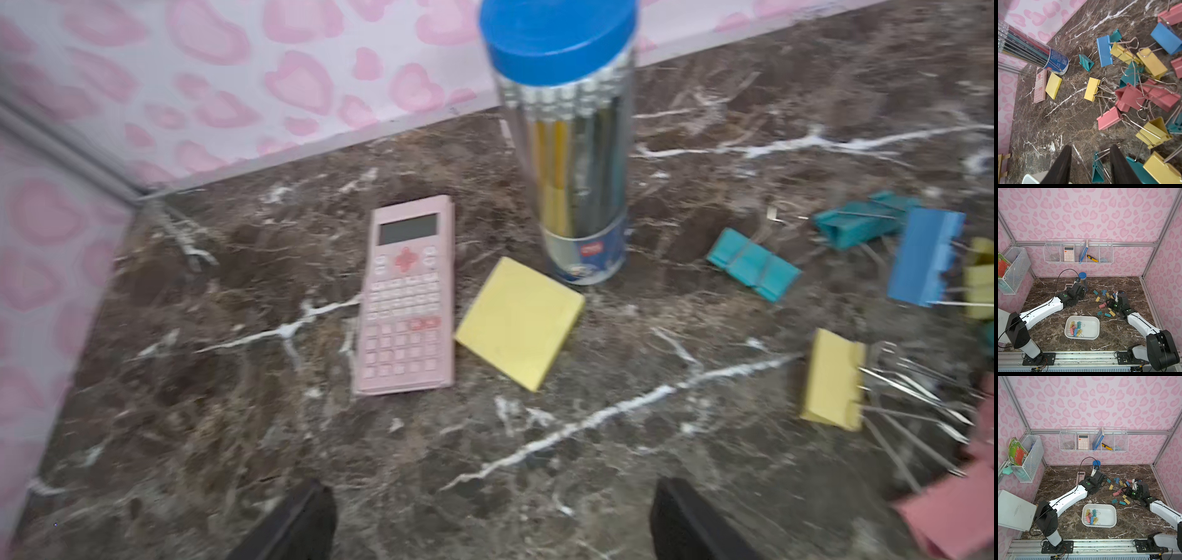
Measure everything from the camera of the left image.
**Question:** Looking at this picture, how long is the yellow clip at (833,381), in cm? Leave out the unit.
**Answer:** 5.2

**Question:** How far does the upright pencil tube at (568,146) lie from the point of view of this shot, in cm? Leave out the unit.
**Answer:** 20.3

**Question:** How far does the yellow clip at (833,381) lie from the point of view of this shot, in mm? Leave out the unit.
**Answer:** 251

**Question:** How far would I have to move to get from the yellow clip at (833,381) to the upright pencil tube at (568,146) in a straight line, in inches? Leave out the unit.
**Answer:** 8.3

